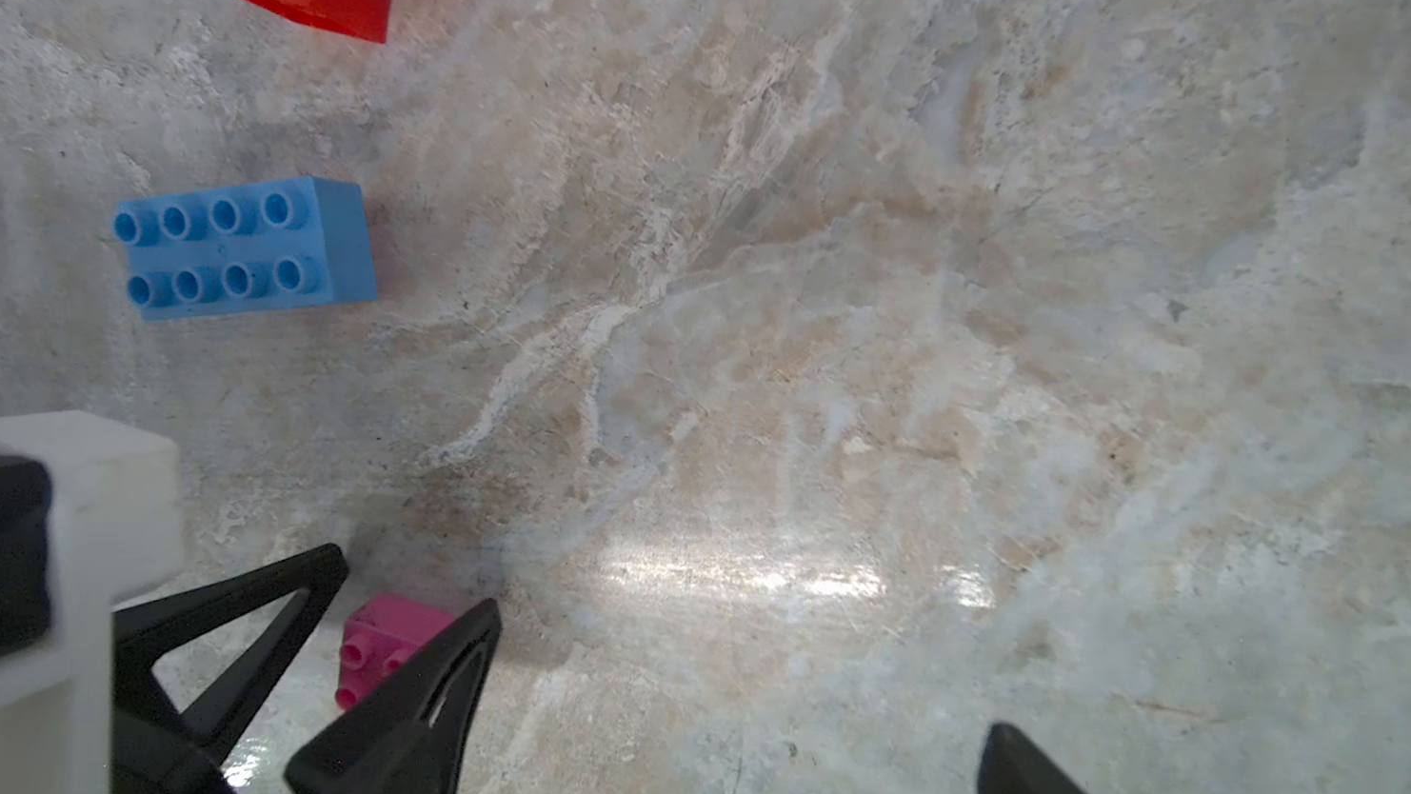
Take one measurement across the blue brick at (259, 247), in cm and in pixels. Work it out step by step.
Physical span ≈ 6.7 cm
Edge pixels: (128, 263), (368, 235)
Span in pixels = √((368 - 128)² + (263 - 235)²) = 242 px
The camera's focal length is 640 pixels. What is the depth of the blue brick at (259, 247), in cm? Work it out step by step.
Distance = focal length · physical span / span in pixels = 640 · 6.7 / 242 = 17.7 cm
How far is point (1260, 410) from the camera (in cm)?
17.8
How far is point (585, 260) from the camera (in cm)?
20.2
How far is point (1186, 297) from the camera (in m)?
0.176
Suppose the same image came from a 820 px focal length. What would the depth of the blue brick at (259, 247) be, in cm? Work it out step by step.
Distance = focal length · physical span / span in pixels = 820 · 6.7 / 242 = 22.7 cm
